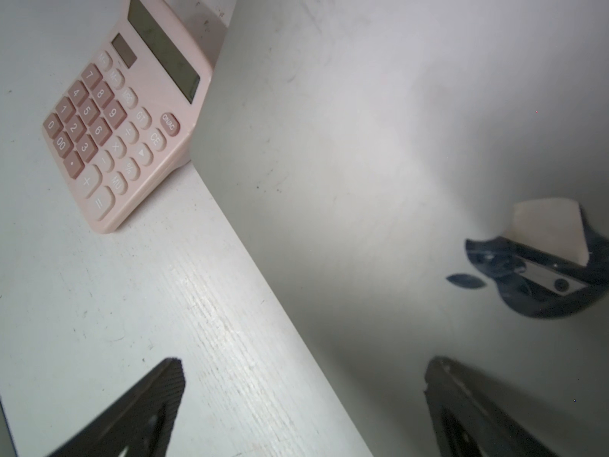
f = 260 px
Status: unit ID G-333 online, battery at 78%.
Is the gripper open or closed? The gripper is open, with its two fingers apart.
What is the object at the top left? It is a pink calculator.
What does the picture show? A pink calculator sits on a white surface beside a silver laptop lid with an apple logo and a sticker on it, with dark gripper fingers at the bottom edge.
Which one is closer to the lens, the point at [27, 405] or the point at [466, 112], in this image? the point at [466, 112]
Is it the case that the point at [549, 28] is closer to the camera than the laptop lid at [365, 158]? yes
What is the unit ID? G-333
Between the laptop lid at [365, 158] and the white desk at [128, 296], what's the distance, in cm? 19.3 centimeters
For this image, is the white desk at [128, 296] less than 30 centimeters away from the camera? yes
